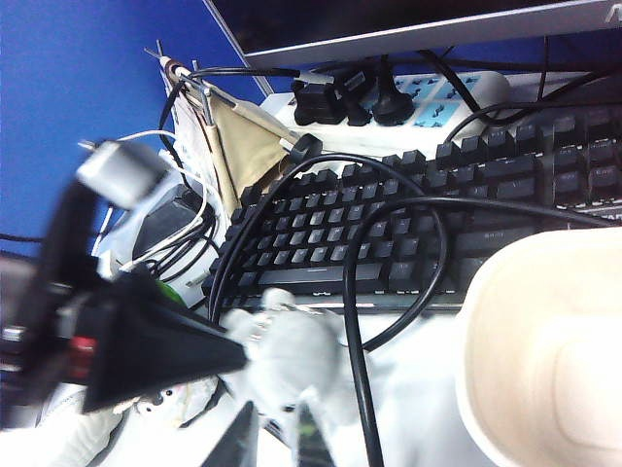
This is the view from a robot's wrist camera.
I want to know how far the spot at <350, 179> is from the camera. approximately 386 mm
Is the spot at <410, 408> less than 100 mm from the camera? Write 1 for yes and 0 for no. 0
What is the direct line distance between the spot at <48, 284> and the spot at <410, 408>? approximately 212 mm
